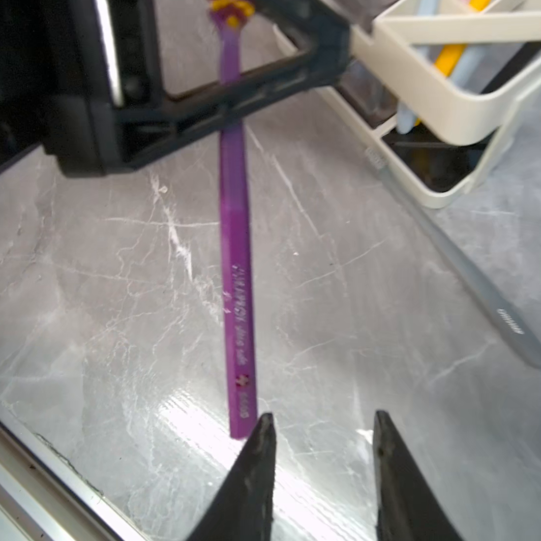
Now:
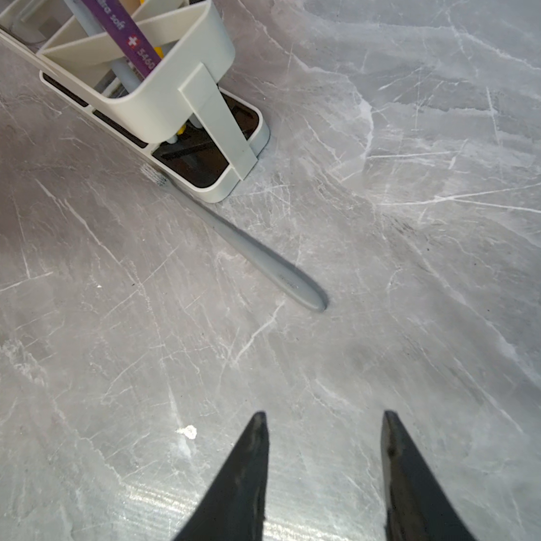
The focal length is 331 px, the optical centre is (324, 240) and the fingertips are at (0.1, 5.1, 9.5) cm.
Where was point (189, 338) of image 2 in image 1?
[382, 340]
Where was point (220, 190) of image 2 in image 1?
[447, 198]
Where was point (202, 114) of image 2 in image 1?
[503, 129]
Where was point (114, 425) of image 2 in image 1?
[293, 398]
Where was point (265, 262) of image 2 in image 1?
[484, 292]
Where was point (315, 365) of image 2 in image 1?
[521, 422]
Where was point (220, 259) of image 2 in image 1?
[428, 270]
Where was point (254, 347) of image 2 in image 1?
[453, 376]
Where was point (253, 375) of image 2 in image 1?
[448, 406]
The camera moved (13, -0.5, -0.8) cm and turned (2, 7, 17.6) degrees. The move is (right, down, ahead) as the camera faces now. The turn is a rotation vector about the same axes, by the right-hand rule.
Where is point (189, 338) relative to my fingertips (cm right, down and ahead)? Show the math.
In image 1: (382, 340)
Lens distortion: small
Without the rotation = (382, 340) rotated by (-2, -7, -17.6) degrees = (371, 335)
Shift in x = 371 - 189 = 182 px
Pixels from centre = 371 - 324 = 47 px
Depth = (focal length * move right - pixels from centre * move ahead) / shift = (331 * 13 - 47 * (-0.8)) / 182 = (4303 - (-37.6)) / 182 = 4340.6 / 182 = 23.8 cm
Right of the camera ~ -9.7 cm
Down from the camera ~ 6.6 cm
From the fingertips = (right, down, depth) - fingertips = (-9.7, 6.6, 23.8) - (0.1, 5.1, 9.5) = (-9.8, 1.5, 14.3) cm
If I closed now, would that point be between the fingertips? no
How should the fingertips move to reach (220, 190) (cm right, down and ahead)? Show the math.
In image 1: (447, 198)
Lens distortion: small
Without the rotation = (447, 198) rotated by (-2, -7, -17.6) degrees = (387, 183)
Shift in x = 387 - 220 = 167 px
Pixels from centre = 387 - 324 = 63 px
Depth = (focal length * move right - pixels from centre * move ahead) / shift = (331 * 13 - 63 * (-0.8)) / 167 = (4303 - (-50.4)) / 167 = 4353.4 / 167 = 26.1 cm
Right of the camera ~ -8.2 cm
Down from the camera ~ -3.7 cm
From the fingertips = (right, down, depth) - fingertips = (-8.2, -3.7, 26.1) - (0.1, 5.1, 9.5) = (-8.3, -8.8, 16.6) cm
If I closed now, would that point be between the fingertips? no
